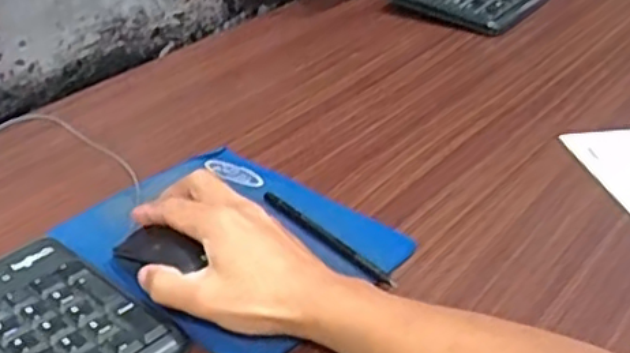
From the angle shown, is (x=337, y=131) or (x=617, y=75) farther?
(x=617, y=75)

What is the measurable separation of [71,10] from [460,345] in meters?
0.549

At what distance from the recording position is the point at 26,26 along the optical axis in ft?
2.417

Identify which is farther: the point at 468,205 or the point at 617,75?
the point at 617,75

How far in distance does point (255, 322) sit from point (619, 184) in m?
0.349

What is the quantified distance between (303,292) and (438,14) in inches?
22.42

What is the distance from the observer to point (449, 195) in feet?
1.992

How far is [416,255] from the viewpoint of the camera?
1.796ft

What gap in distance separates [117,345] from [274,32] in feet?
1.787

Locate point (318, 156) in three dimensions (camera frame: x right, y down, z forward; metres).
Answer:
(0.003, -0.017, 0.669)

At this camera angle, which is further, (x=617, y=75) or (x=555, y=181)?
(x=617, y=75)

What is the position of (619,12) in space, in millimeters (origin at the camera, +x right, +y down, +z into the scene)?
(382, -204, 982)

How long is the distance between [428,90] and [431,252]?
279 mm

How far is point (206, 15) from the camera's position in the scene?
92.0cm

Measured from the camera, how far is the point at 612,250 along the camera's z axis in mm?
548

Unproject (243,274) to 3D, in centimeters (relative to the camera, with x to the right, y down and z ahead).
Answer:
(-4.2, 5.7, 44.8)

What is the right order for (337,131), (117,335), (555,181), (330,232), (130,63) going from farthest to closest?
(130,63), (337,131), (555,181), (330,232), (117,335)

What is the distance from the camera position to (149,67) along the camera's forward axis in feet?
2.826

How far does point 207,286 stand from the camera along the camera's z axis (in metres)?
0.446

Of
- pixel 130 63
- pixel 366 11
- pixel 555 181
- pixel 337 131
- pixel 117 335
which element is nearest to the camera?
pixel 117 335

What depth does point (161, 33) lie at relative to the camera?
2.861 ft

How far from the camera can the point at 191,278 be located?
449 millimetres

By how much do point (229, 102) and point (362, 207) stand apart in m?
0.237
